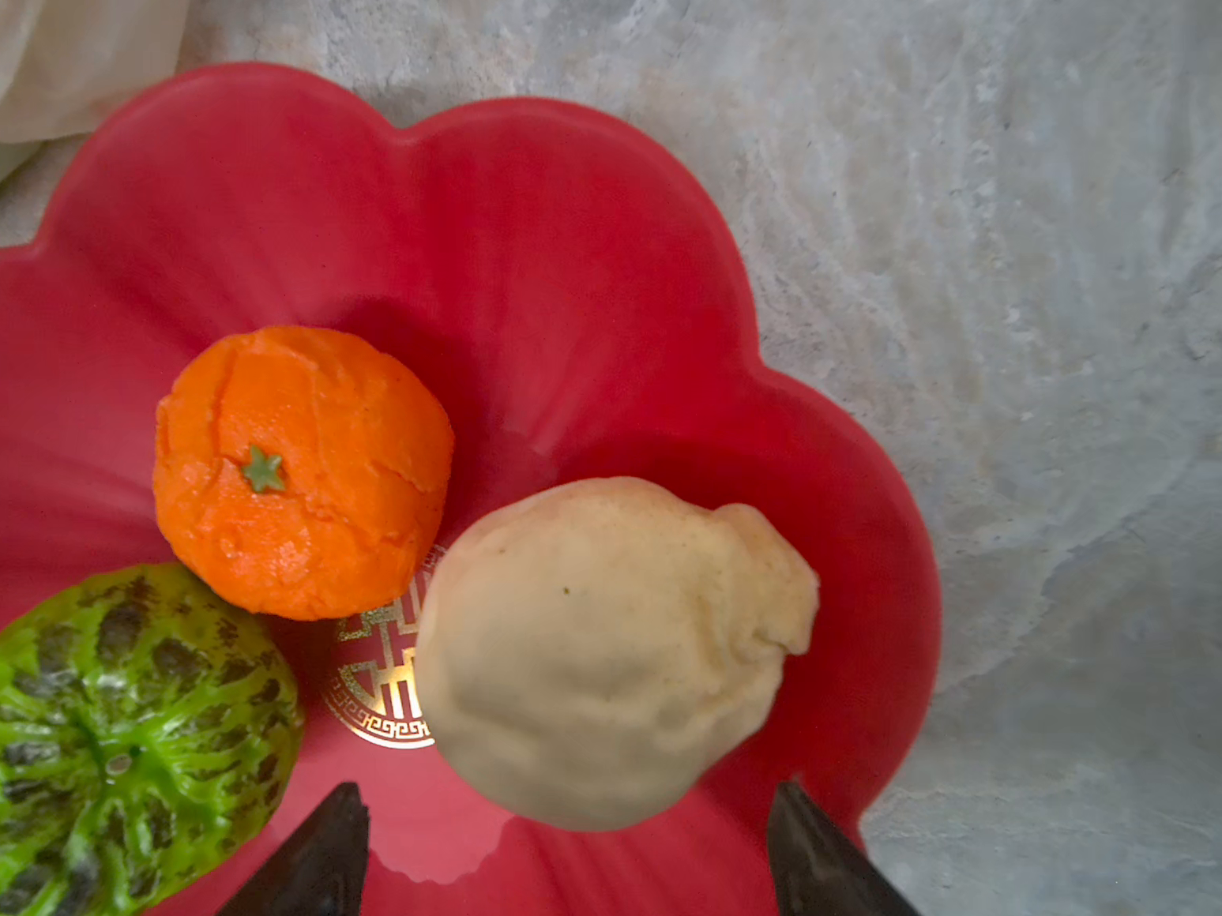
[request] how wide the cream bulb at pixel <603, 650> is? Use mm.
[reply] 75 millimetres
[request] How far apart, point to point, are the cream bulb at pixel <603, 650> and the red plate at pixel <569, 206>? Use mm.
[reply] 90 millimetres
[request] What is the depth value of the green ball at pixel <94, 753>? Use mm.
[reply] 108 millimetres
